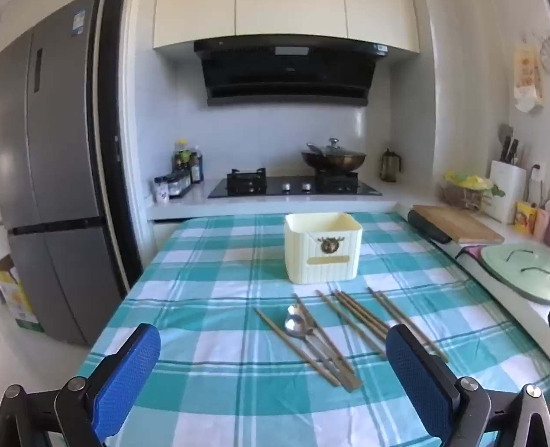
Input: Estimate depth: pixel (101, 274). Use centimeters.
Output: I'd estimate 101.8 centimetres.
Input: I'd like to know the distance between pixel (328, 283) and pixel (183, 286). Use centimeters.
Output: Just about 33.1 centimetres.
Input: which is nearer, pixel (247, 198) or pixel (127, 440)
Output: Pretty sure it's pixel (127, 440).
Input: Is pixel (83, 208) out past 200 centimetres from the camera? Reply YES or NO.
Output: NO
Input: Give the depth of pixel (183, 286) relative to the camera. Use centimeters.
Output: Maybe 57.8 centimetres.
Input: What depth does the camera see pixel (241, 96) at? Use centimeters.
Output: Around 130.7 centimetres.
Input: Quick one: depth of pixel (328, 283)? Use centimeters.
Output: Roughly 58.2 centimetres.
